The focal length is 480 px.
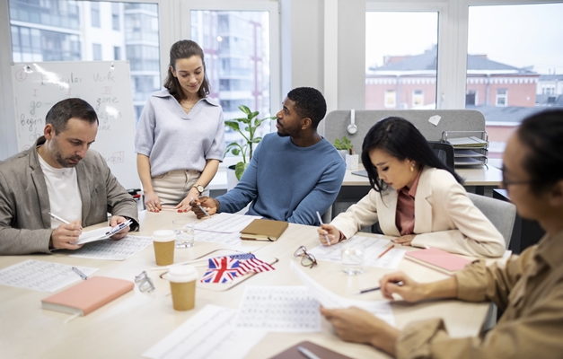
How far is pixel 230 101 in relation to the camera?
161 inches

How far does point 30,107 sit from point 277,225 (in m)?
2.34

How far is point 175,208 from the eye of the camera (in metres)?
2.28

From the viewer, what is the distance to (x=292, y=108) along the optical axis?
2.29m

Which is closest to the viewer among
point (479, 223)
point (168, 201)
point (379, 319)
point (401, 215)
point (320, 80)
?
point (379, 319)

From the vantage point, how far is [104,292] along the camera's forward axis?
124 centimetres

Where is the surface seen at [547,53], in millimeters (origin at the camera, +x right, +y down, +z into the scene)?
(2289, -1086, 4109)

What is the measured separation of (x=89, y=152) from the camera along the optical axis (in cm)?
203

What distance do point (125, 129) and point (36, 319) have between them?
2.48 metres

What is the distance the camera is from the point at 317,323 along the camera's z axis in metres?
1.09

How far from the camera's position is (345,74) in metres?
3.76

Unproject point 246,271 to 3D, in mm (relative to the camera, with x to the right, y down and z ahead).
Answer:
(-104, 273, 1413)

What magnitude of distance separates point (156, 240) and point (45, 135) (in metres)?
0.71

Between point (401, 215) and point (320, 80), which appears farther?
point (320, 80)

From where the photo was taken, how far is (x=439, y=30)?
4.12m

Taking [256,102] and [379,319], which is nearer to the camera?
[379,319]

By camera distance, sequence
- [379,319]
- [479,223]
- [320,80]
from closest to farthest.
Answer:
[379,319] → [479,223] → [320,80]

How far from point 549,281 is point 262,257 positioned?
89cm

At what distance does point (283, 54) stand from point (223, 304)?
313 centimetres

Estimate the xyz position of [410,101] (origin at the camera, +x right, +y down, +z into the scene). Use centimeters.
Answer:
(113, -68, 418)

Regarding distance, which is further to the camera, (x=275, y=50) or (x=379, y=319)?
(x=275, y=50)

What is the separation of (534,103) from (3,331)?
4.31 m

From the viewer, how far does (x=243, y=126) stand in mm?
4047
